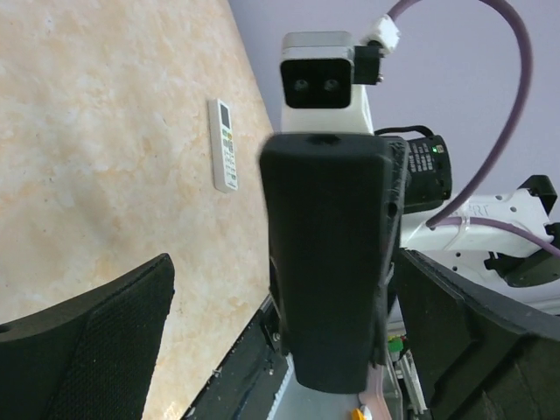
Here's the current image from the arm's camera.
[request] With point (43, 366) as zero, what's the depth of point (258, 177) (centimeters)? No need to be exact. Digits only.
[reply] 64
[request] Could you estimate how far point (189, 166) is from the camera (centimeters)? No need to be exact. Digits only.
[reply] 51
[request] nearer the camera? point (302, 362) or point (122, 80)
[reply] point (302, 362)
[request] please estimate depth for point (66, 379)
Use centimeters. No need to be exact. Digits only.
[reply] 7
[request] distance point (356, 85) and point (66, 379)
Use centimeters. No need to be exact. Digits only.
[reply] 21
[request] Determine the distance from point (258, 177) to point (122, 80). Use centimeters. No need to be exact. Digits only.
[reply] 32
